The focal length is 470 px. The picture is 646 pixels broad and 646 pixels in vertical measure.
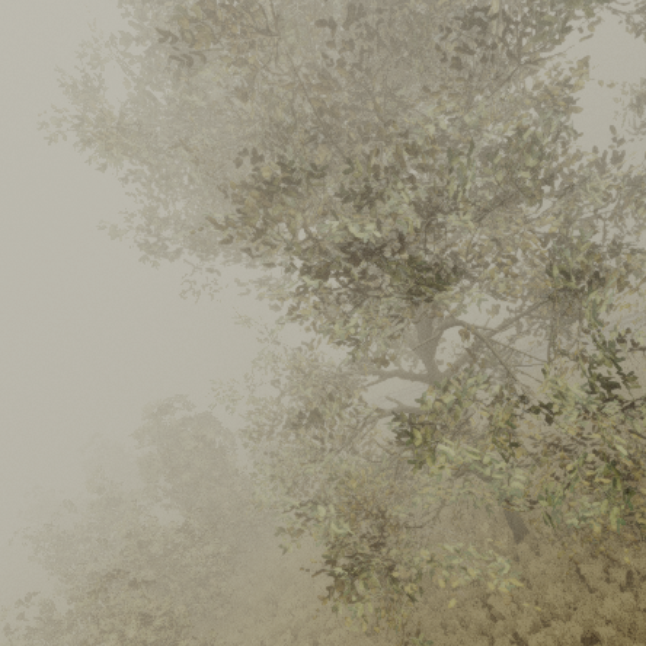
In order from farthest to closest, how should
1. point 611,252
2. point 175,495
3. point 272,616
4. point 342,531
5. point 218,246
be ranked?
1. point 175,495
2. point 272,616
3. point 218,246
4. point 611,252
5. point 342,531

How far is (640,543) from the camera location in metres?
9.98

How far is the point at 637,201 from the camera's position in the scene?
892cm

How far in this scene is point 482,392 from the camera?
90.5 ft

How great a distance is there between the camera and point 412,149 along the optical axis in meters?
5.76

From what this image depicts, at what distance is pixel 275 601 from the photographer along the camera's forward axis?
50.7 feet

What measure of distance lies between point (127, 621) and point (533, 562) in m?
9.70

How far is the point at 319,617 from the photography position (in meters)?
12.3

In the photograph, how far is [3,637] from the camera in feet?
75.3

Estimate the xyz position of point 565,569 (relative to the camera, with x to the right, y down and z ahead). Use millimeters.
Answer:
(5769, 5881, 10120)

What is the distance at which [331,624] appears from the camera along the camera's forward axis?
39.1 ft

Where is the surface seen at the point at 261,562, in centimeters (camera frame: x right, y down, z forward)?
(-241, 957, 1794)

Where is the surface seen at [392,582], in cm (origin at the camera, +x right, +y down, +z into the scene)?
(127, 476, 800)

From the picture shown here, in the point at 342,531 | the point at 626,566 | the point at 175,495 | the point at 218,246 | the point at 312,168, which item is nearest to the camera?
the point at 312,168

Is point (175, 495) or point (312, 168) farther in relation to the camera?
point (175, 495)

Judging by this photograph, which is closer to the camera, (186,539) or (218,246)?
(218,246)

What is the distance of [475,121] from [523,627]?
9932 millimetres

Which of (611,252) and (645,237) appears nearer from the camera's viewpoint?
(611,252)

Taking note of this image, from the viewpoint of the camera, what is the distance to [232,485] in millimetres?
19072

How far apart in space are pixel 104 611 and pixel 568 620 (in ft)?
36.2

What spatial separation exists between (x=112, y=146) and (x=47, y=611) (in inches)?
563

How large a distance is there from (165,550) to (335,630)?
7.03 metres
